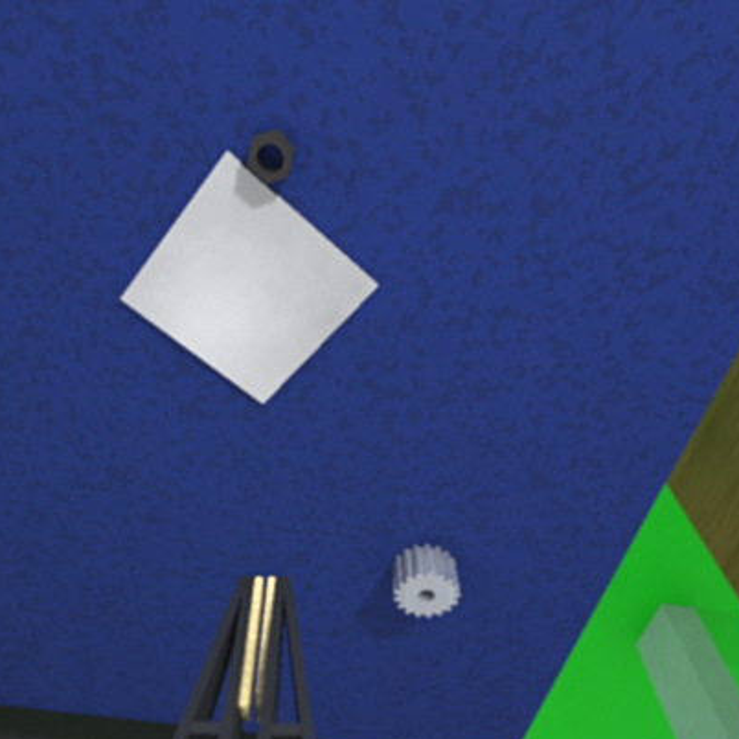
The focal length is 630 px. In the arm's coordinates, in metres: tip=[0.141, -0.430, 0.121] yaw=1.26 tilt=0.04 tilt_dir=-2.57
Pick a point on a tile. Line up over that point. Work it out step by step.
Tile: pixel (247, 282)
Spot straight below the gripper: (322, 226)
Gap right in the picture: about -0.033 m
Gap up in the picture: about -0.023 m
Picture right, in the arm's axes = (cos(yaw), sin(yaw)) = (cos(1.26), sin(1.26)) = (0.306, 0.952)
Picture up, in the arm's axes = (-sin(yaw), cos(yaw)) = (-0.952, 0.306)
Move = gap right * picture right + gap up * picture up = -0.033 * (0.306, 0.952) + (-0.023) * (-0.952, 0.306) = (0.012, -0.038) m
Target = tip + move = (0.141, -0.430) + (0.012, -0.038) = (0.153, -0.468) m
Distance to move = sqrt(0.012^2 + (-0.038)^2) = 0.040 m
Lined up already (within 0.02 m)? 0.040 >= 0.02, so no
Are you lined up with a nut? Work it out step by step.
Nut: pixel (256, 162)
Spot straight below the gripper: (322, 226)
Gap right in the picture: about -0.025 m
Gap up in the picture: about 0.027 m
Picture right, in the arm's axes = (cos(yaw), sin(yaw)) = (cos(1.26), sin(1.26)) = (0.306, 0.952)
Picture up, in the arm's axes = (-sin(yaw), cos(yaw)) = (-0.952, 0.306)
Move = gap right * picture right + gap up * picture up = -0.025 * (0.306, 0.952) + 0.027 * (-0.952, 0.306) = (-0.033, -0.016) m
Target = tip + move = (0.141, -0.430) + (-0.033, -0.016) = (0.108, -0.446) m
Distance to move = sqrt((-0.033)^2 + (-0.016)^2) = 0.037 m
Lined up (within 0.02 m)? 0.037 >= 0.02, so no
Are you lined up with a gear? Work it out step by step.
Gear: pixel (425, 581)
Spot straight below the gripper: (322, 226)
Gap right in the picture: about 0.057 m
Gap up in the picture: about -0.183 m
Picture right, in the arm's axes = (cos(yaw), sin(yaw)) = (cos(1.26), sin(1.26)) = (0.306, 0.952)
Picture up, in the arm's axes = (-sin(yaw), cos(yaw)) = (-0.952, 0.306)
Move = gap right * picture right + gap up * picture up = 0.057 * (0.306, 0.952) + (-0.183) * (-0.952, 0.306) = (0.192, -0.002) m
Target = tip + move = (0.141, -0.430) + (0.192, -0.002) = (0.333, -0.432) m
Distance to move = sqrt(0.192^2 + (-0.002)^2) = 0.192 m
Lined up (within 0.02 m)? 0.192 >= 0.02, so no
